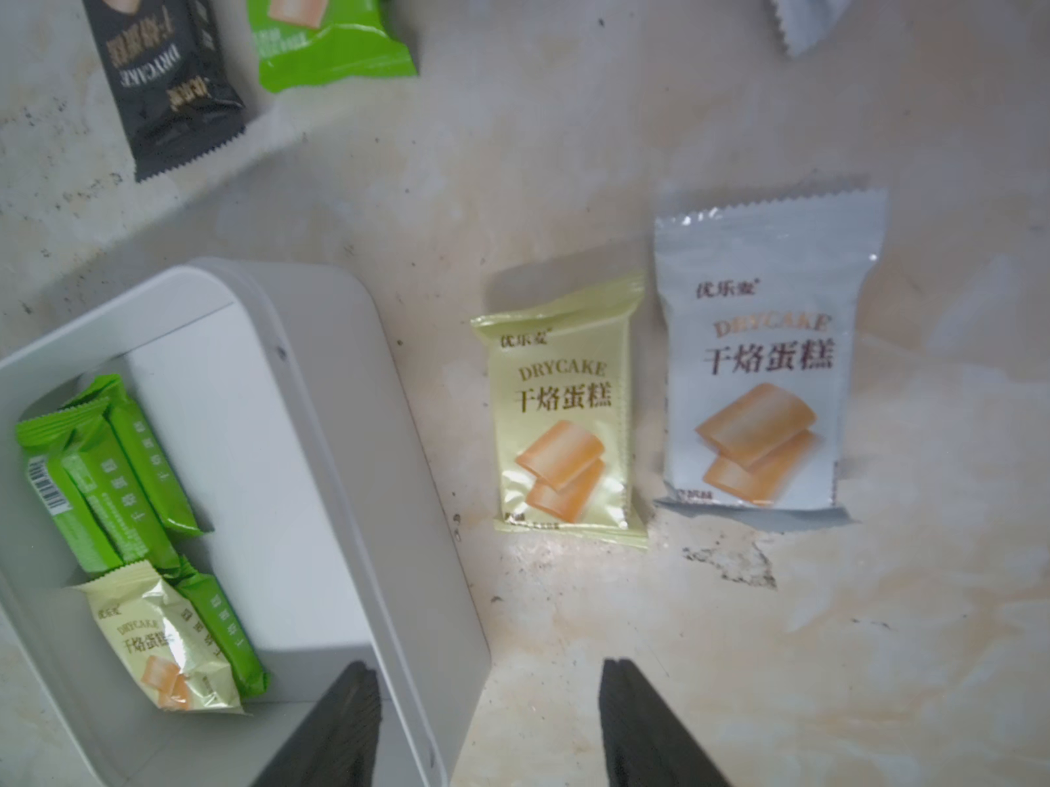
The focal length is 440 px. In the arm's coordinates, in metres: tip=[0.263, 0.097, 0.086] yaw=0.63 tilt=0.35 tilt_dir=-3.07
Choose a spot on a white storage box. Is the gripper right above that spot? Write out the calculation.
White storage box: pixel (297, 444)
Going straight down, the gripper lands at: (549, 519)
Gap right in the picture ~ -0.062 m
Gap up in the picture ~ 0.033 m
Picture right, in the arm's axes = (cos(yaw), sin(yaw)) = (cos(0.63), sin(0.63)) = (0.808, 0.589)
Picture up, in the arm's axes = (-sin(yaw), cos(yaw)) = (-0.589, 0.808)
Move = gap right * picture right + gap up * picture up = -0.062 * (0.808, 0.589) + 0.033 * (-0.589, 0.808) = (-0.070, -0.010) m
Goal = tip + move = (0.263, 0.097) + (-0.070, -0.010) = (0.193, 0.087) m
Length of the move = sqrt((-0.070)**2 + (-0.010)**2) = 0.071 m
Lined up (within 0.02 m)? 0.071 >= 0.02, so no
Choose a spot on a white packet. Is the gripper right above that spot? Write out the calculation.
White packet: pixel (765, 266)
Going straight down, the gripper lands at: (549, 519)
Gap right in the picture ~ 0.055 m
Gap up in the picture ~ 0.077 m
Picture right, in the arm's axes = (cos(yaw), sin(yaw)) = (cos(0.63), sin(0.63)) = (0.808, 0.589)
Picture up, in the arm's axes = (-sin(yaw), cos(yaw)) = (-0.589, 0.808)
Move = gap right * picture right + gap up * picture up = 0.055 * (0.808, 0.589) + 0.077 * (-0.589, 0.808) = (-0.001, 0.095) m
Goal = tip + move = (0.263, 0.097) + (-0.001, 0.095) = (0.262, 0.192) m
Length of the move = sqrt((-0.001)**2 + 0.095**2) = 0.095 m
Lined up (within 0.02 m)? 0.095 >= 0.02, so no
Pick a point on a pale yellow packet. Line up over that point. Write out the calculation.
Pale yellow packet: pixel (157, 635)
Going straight down, the gripper lands at: (549, 519)
Gap right in the picture ~ -0.172 m
Gap up in the picture ~ -0.071 m
Picture right, in the arm's axes = (cos(yaw), sin(yaw)) = (cos(0.63), sin(0.63)) = (0.808, 0.589)
Picture up, in the arm's axes = (-sin(yaw), cos(yaw)) = (-0.589, 0.808)
Move = gap right * picture right + gap up * picture up = -0.172 * (0.808, 0.589) + (-0.071) * (-0.589, 0.808) = (-0.097, -0.159) m
Goal = tip + move = (0.263, 0.097) + (-0.097, -0.159) = (0.166, -0.062) m
Length of the move = sqrt((-0.097)**2 + (-0.159)**2) = 0.186 m
Lined up before the move (within 0.02 m)? 0.186 >= 0.02, so no
